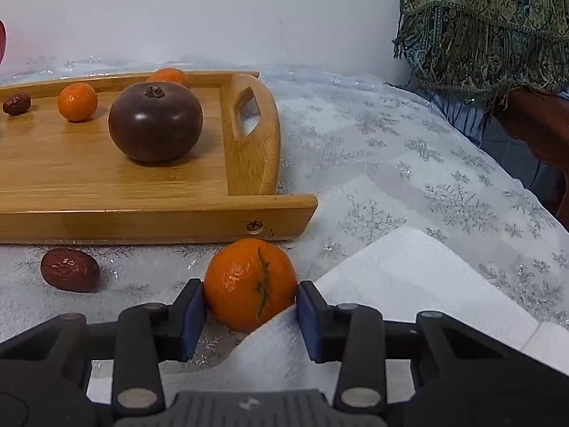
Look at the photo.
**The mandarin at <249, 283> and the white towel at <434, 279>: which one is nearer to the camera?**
The mandarin

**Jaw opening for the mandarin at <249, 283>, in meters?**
0.035 m

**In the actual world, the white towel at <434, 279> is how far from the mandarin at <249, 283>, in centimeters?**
10.7 cm

